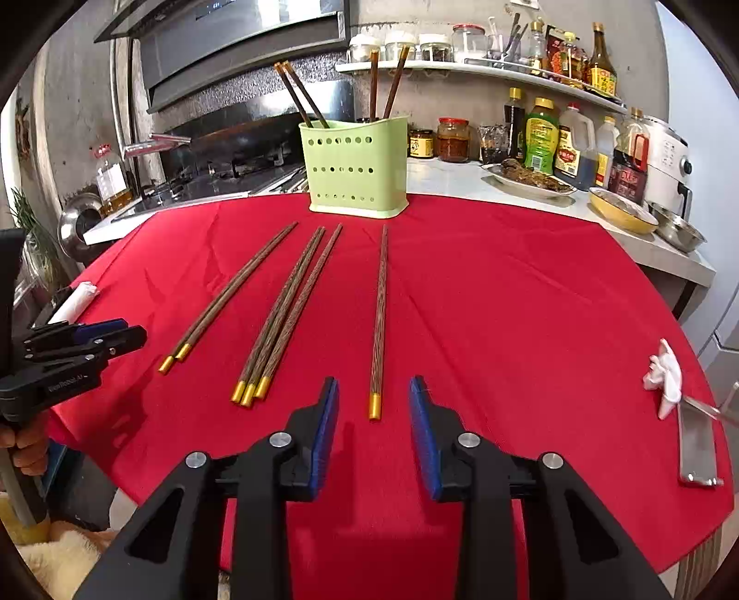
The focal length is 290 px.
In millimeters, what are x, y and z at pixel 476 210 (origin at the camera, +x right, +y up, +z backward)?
(155, 157, -386)

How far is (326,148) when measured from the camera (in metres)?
0.329

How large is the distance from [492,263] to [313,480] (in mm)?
269

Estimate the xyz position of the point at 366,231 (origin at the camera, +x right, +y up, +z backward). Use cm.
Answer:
(-0.7, 10.1, -33.6)

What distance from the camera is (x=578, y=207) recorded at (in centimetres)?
45.1

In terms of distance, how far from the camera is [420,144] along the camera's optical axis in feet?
2.273

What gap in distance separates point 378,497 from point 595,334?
0.215 meters

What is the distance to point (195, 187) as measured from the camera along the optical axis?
677 mm

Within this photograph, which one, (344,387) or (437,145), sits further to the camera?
(437,145)

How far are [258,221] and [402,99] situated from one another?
2.020 ft

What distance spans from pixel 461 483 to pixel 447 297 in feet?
0.618

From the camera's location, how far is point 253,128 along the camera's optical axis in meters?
0.519

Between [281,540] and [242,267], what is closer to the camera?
[281,540]

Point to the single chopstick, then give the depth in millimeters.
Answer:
(380, 319), 214 millimeters

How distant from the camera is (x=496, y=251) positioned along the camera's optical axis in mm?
293

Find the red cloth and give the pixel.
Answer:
[508,300]

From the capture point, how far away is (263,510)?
0.161 feet

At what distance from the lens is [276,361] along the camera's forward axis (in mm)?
186

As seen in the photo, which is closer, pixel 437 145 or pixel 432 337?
pixel 432 337
